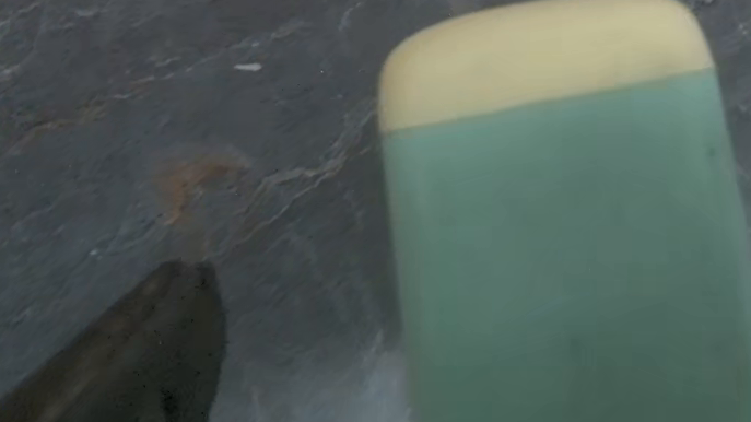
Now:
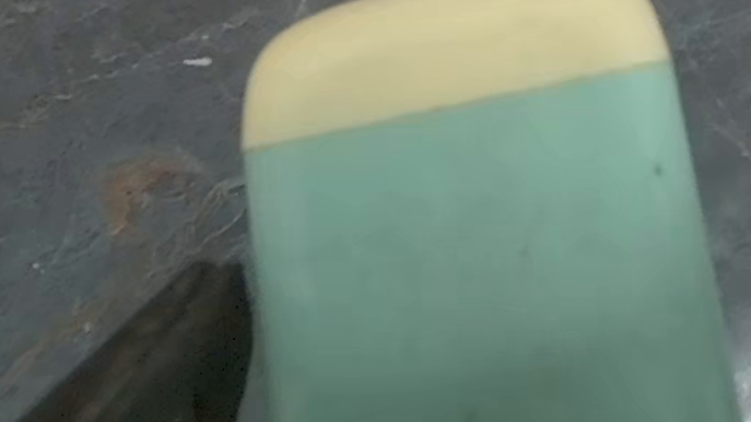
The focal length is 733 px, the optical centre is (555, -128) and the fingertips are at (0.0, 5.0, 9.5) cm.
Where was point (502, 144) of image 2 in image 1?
[597, 131]
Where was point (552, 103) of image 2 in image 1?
[639, 98]
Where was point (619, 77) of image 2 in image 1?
[683, 79]
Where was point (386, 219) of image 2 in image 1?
[506, 186]
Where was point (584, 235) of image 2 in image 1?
[658, 202]
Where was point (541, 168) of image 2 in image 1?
[627, 151]
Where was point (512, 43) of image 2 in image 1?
[599, 49]
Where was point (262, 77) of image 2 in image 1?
[397, 72]
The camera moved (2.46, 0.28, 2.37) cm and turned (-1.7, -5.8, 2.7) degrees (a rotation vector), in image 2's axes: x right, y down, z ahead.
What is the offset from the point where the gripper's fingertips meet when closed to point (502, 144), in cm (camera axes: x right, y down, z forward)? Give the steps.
Match in image 1: (597, 131)
Lens distortion: small
With the camera's turn undone = (597, 131) rotated by (1.7, 5.8, -2.7) degrees = (683, 106)
Parallax in x = 683 - 502 = 181 px
Pixels from centre = 683 - 555 = 128 px
Depth = (focal length × move right - pixels from centre × move ahead) / parallax = (733 × 2.46 - 128 × 2.37) / 181 = (1803.18 - 303.36) / 181 = 1499.82 / 181 = 8.3 cm
Right of the camera ≈ -0.6 cm
Down from the camera ≈ 2.9 cm
Offset = (right, down, depth) - fingertips = (-0.6, 2.9, 8.3) - (0.0, 5.0, 9.5) = (-0.6, -2.1, -1.2) cm
Would closing now pinch that exact spot? no
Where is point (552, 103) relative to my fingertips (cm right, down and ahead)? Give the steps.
Match in image 1: (639, 98)
Lens distortion: small
With the camera's turn undone = (639, 98) rotated by (1.7, 5.8, -2.7) degrees = (724, 72)
Parallax in x = 724 - 552 = 172 px
Pixels from centre = 724 - 555 = 169 px
Depth = (focal length × move right - pixels from centre × move ahead) / parallax = (733 × 2.46 - 169 × 2.37) / 172 = (1803.18 - 400.53) / 172 = 1402.65 / 172 = 8.2 cm
Right of the camera ≈ 0.0 cm
Down from the camera ≈ 2.4 cm
Offset = (right, down, depth) - fingertips = (0.0, 2.4, 8.2) - (0.0, 5.0, 9.5) = (0.0, -2.6, -1.3) cm
Would closing now pinch that exact spot? no
